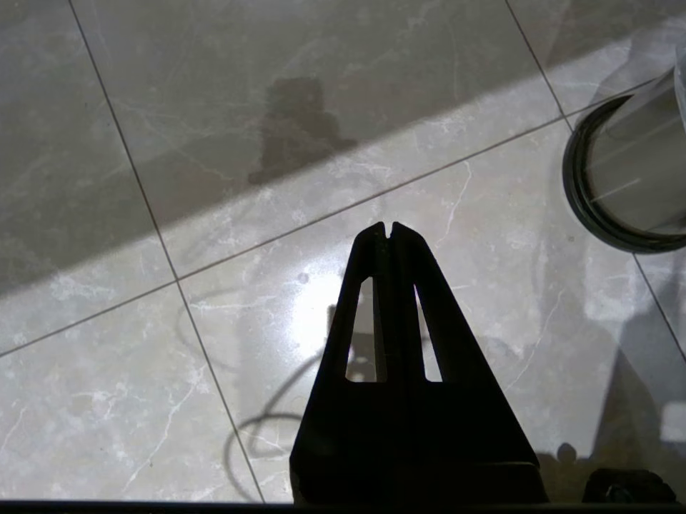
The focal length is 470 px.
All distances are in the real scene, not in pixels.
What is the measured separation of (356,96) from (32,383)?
0.616 meters

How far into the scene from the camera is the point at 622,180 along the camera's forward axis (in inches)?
22.54

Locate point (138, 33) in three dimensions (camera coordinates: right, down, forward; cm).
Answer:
(-31.0, -33.8, 71.0)

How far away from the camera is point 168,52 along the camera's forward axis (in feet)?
2.315

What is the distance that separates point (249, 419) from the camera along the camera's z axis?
63.6 cm

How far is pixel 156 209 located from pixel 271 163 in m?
0.176

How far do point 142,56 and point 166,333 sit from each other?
41.4 cm

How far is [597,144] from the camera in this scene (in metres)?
0.616

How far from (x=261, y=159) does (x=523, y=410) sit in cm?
50.7

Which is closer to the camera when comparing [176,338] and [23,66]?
[176,338]

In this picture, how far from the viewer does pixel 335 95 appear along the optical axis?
0.695m

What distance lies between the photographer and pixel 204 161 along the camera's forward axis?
26.83 inches

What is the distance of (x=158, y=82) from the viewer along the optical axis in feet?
2.293

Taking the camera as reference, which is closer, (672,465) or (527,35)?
(672,465)

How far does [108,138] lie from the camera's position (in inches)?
27.06

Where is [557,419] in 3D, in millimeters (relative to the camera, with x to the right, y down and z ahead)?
(291, 221, 627)

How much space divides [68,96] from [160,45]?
15.5 centimetres

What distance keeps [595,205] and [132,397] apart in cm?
68.9

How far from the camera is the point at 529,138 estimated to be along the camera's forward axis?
681 mm

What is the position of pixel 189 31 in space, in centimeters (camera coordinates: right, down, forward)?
(-23.3, -34.1, 71.0)

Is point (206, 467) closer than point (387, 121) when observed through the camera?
Yes
